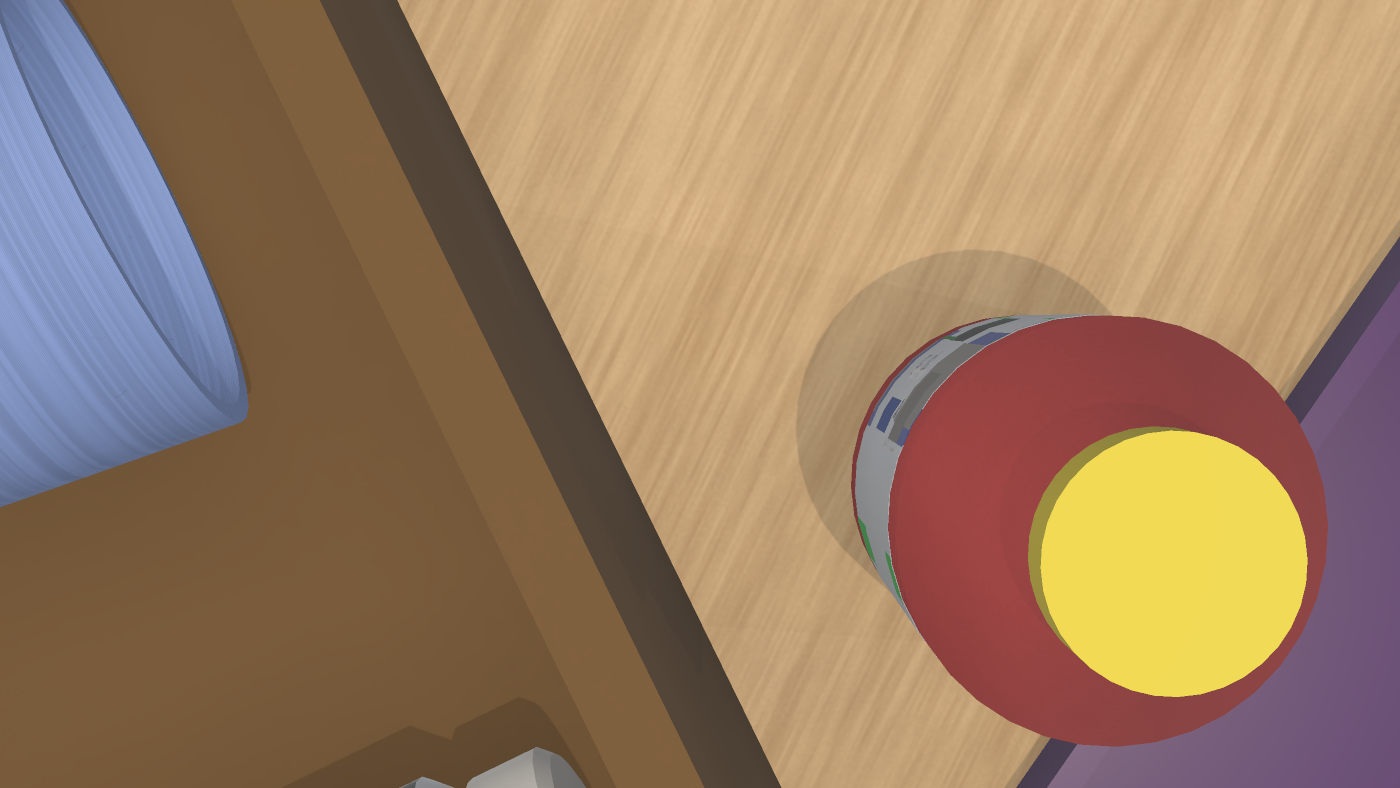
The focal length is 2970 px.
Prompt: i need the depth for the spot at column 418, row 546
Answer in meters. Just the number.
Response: 0.496

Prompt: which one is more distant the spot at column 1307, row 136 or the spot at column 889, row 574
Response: spot at column 1307, row 136

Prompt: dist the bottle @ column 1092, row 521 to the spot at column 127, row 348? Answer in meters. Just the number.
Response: 0.154

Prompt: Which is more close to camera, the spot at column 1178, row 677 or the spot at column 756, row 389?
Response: spot at column 1178, row 677

